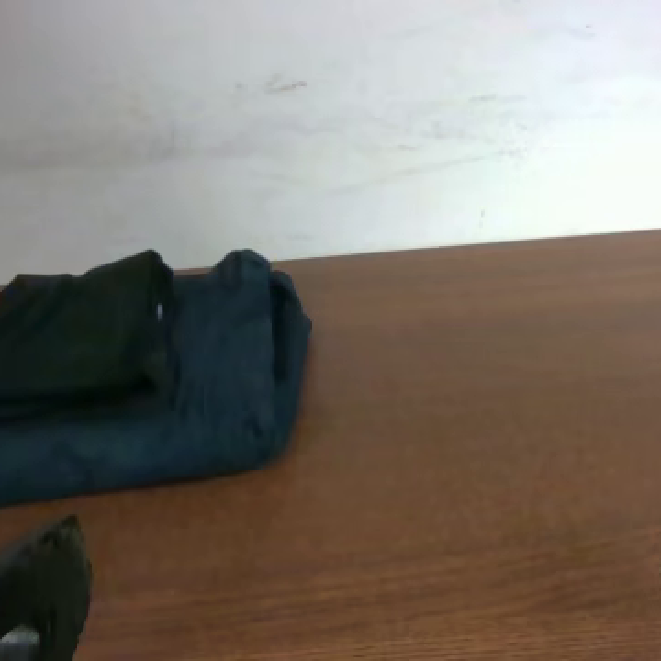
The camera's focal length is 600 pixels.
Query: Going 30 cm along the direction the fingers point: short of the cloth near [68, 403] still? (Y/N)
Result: N.
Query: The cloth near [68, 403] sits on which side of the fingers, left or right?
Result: left
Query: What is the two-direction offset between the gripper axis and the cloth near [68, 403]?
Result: Left by 18.2 cm / down by 11.7 cm.
